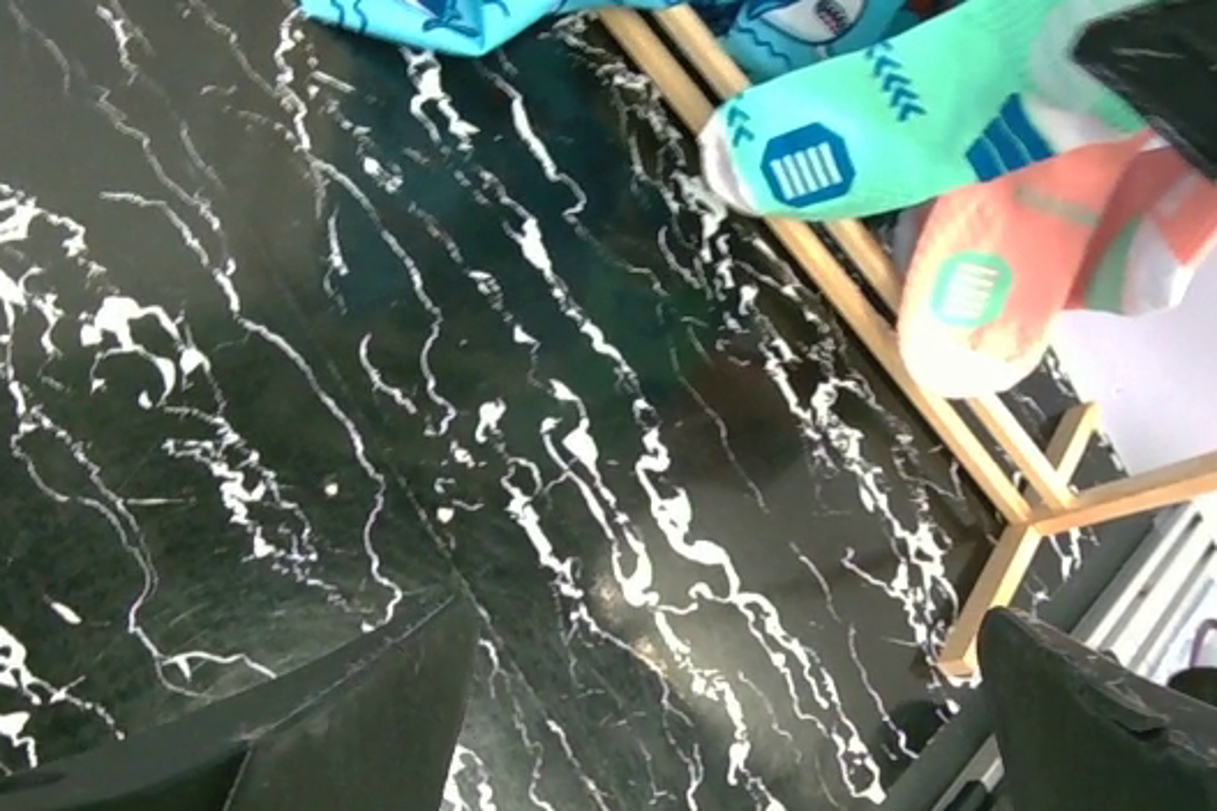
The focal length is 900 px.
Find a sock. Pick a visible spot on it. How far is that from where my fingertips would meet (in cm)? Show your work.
Where the fingertips would meet: pixel (726, 624), depth ≈ 14.9 cm
Sock: pixel (1003, 243), depth ≈ 51.1 cm
Ahead = object depth − fingertip depth = 51.1 − 14.9 = 36.2 cm
Right of the fingertips ≈ 15.3 cm
Down from the fingertips ≈ -16.9 cm
Distance = √(ahead² + right² + down²) = √(36.2² + 15.3² + (-16.9)²) = 42.8 cm
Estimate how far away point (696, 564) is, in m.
0.477
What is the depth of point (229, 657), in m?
0.343
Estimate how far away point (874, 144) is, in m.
0.434
